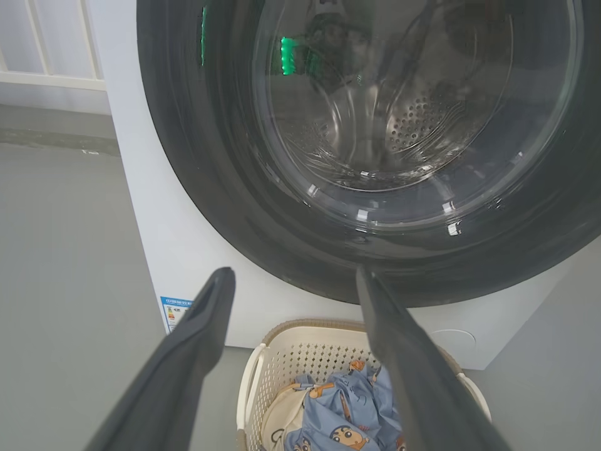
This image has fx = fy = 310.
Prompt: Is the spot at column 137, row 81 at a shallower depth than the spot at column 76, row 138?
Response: yes

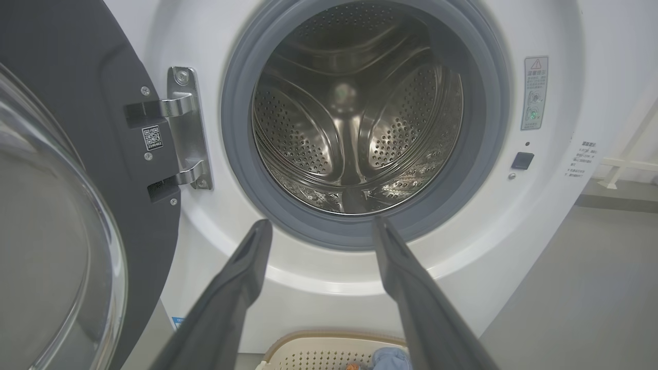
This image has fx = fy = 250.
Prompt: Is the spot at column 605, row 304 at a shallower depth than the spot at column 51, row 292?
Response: no

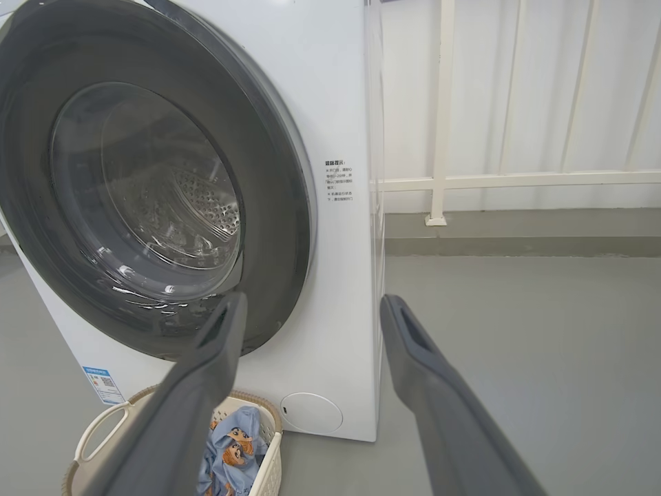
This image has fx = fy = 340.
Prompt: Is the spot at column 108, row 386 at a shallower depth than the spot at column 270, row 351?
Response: no

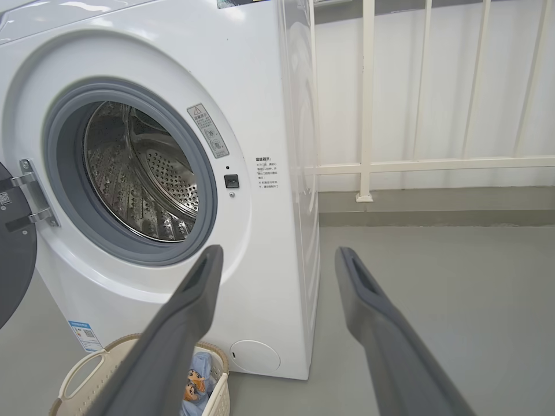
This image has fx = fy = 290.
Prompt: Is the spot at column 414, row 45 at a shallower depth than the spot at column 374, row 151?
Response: yes

